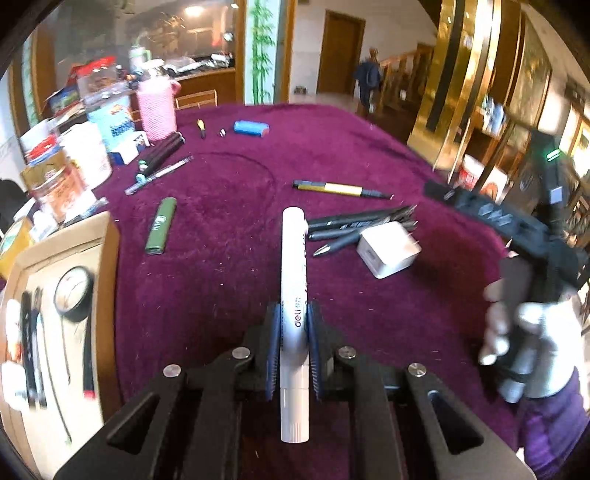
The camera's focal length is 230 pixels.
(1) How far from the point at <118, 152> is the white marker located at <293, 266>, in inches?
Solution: 16.4 inches
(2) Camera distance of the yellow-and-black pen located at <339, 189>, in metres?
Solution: 0.287 metres
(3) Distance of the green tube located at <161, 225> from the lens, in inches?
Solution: 8.4 inches
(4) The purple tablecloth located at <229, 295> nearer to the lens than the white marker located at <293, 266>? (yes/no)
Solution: no
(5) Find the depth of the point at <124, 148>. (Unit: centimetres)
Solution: 30.8 centimetres
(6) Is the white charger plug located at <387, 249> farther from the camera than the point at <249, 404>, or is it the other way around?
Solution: the white charger plug located at <387, 249>
